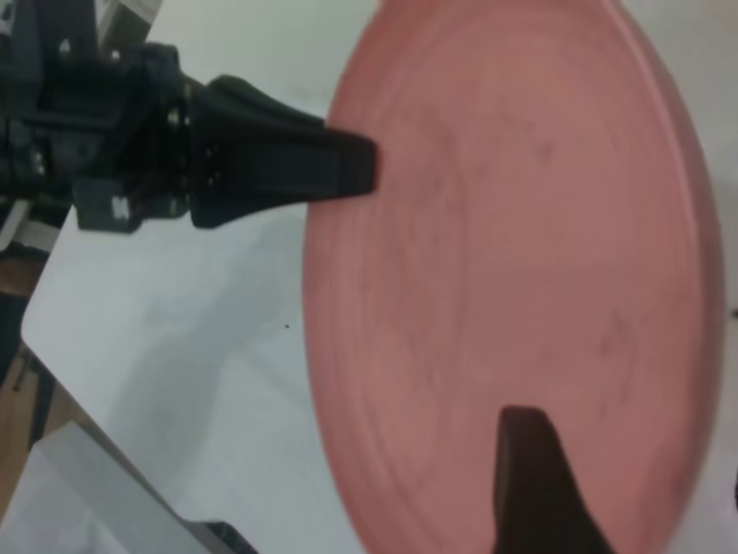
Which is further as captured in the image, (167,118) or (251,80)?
(251,80)

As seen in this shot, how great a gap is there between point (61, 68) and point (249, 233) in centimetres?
28.6

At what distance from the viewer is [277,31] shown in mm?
606

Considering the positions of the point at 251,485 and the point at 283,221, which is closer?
the point at 251,485

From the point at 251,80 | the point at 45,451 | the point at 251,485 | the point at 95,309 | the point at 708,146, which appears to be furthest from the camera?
the point at 45,451

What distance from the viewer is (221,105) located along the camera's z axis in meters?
0.296

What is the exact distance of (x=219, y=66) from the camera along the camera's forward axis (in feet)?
2.147

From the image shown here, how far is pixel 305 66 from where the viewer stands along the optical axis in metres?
0.566

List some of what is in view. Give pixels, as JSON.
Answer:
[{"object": "plate", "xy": [507, 254]}]

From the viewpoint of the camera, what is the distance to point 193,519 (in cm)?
50.9

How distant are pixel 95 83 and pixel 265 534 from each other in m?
0.302

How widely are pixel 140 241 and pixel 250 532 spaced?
32.1 cm

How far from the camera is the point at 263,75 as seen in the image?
0.601 meters

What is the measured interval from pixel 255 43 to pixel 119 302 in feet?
0.887

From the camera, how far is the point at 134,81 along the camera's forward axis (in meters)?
0.286

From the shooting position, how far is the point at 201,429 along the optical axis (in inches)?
20.93

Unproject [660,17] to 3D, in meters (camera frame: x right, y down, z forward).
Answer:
(0.156, -0.140, 0.373)

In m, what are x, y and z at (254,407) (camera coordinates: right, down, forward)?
(-0.077, 0.089, 0.499)
